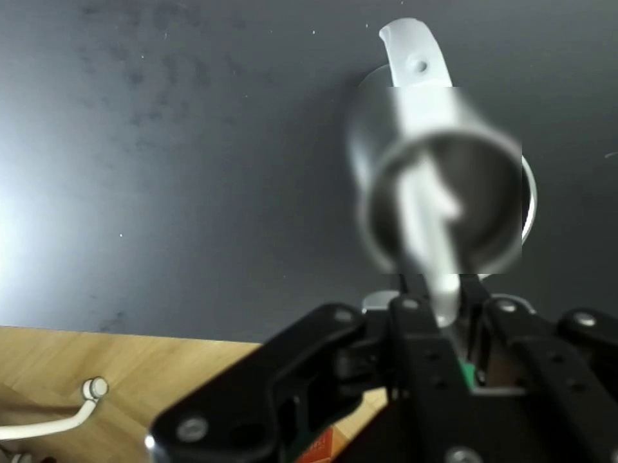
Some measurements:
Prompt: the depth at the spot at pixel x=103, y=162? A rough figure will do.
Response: 48 centimetres

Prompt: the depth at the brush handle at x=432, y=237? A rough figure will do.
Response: 16 centimetres

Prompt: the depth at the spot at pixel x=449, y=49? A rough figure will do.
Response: 41 centimetres

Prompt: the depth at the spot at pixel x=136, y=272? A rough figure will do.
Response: 53 centimetres

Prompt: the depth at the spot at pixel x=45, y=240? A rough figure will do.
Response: 52 centimetres

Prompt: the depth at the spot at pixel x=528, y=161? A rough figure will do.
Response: 44 centimetres

